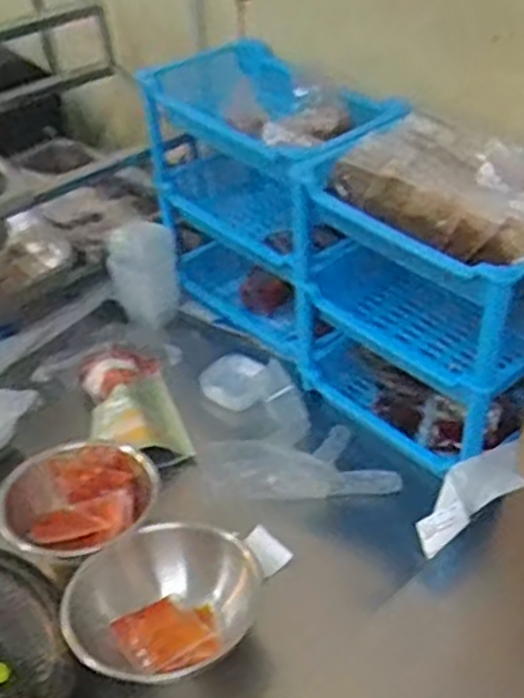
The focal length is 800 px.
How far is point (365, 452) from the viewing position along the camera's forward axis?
1.066 meters

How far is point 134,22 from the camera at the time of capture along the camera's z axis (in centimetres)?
147.3

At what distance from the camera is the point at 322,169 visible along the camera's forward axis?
3.188ft

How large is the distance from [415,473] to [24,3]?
0.912 meters

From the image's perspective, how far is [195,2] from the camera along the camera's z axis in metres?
1.328

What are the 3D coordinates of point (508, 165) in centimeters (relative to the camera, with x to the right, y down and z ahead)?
(27.1, -19.5, 90.3)

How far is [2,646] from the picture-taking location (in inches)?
31.34

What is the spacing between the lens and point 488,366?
0.841 meters

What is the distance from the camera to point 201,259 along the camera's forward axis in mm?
1251

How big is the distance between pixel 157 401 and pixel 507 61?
1.983 ft

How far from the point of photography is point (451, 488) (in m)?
0.882

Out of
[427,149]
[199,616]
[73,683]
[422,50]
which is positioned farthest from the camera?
[422,50]

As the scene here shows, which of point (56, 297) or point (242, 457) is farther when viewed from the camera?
point (56, 297)

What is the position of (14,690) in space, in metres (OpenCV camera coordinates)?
(-0.238, 0.327, 0.754)

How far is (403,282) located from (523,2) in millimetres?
339

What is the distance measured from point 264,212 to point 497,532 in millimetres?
492

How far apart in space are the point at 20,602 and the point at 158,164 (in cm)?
64.0

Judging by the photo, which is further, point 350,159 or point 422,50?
point 422,50

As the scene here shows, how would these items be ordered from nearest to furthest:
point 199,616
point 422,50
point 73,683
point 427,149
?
point 73,683 < point 199,616 < point 427,149 < point 422,50

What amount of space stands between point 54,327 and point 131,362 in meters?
0.204

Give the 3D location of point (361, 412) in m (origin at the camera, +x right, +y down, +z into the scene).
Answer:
(0.131, 0.085, 1.050)

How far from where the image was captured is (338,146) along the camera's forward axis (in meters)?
0.976
